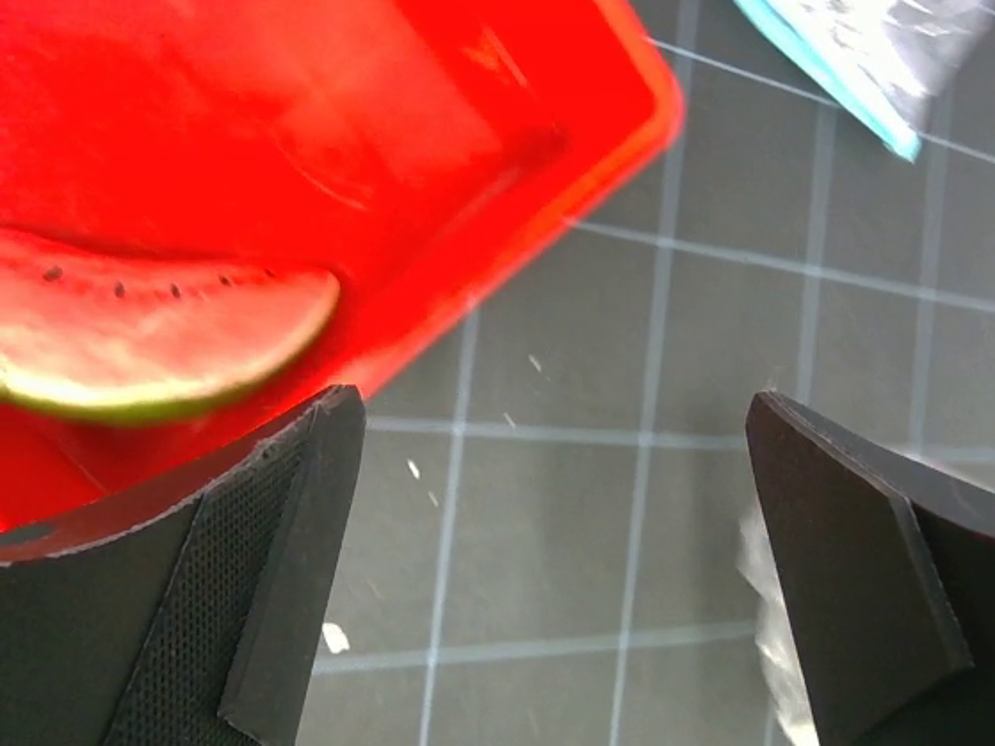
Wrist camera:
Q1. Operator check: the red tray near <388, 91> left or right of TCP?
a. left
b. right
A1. a

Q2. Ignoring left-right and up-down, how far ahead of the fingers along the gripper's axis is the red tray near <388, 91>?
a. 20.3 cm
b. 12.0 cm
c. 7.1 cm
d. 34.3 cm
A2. a

